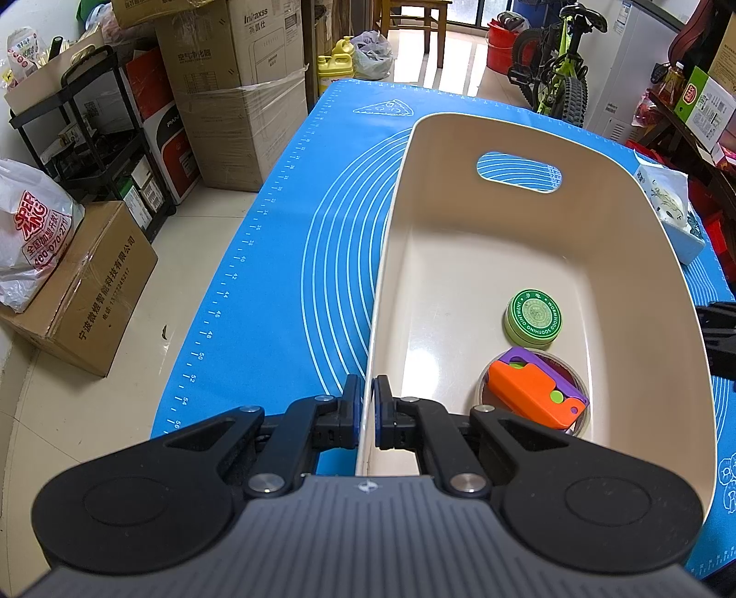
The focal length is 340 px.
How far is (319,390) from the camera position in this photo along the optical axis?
0.24 meters

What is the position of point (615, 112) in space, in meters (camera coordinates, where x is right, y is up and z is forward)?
(1.045, 0.806, 1.015)

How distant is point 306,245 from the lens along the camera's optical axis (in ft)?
1.01

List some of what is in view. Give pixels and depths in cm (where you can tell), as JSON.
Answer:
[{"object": "blue mat", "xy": [295, 230], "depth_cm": 31.7}, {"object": "orange-and-purple toy", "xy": [534, 391], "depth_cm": 19.5}, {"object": "green ointment tin", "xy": [534, 318], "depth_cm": 25.2}, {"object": "beige plastic bin", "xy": [460, 138], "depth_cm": 24.8}, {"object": "black shelf cart", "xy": [92, 138]}, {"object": "bicycle", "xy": [561, 65], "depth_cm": 69.7}]

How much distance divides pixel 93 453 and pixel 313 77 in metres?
1.36

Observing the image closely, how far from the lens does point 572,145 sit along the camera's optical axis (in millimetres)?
231

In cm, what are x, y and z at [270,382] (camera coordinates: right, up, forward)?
(-7.4, -6.0, 24.1)

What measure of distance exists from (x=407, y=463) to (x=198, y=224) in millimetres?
973

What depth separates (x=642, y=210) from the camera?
203 mm

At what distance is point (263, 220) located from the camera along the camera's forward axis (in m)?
0.32

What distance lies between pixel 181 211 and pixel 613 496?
118.1cm

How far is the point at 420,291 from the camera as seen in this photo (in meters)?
0.28

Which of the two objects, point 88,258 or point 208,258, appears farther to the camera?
point 208,258

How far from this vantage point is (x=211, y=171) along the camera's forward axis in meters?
0.96

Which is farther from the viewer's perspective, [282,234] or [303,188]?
[303,188]

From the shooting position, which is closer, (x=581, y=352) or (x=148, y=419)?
(x=581, y=352)

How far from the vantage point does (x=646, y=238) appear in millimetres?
199

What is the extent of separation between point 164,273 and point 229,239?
214 millimetres
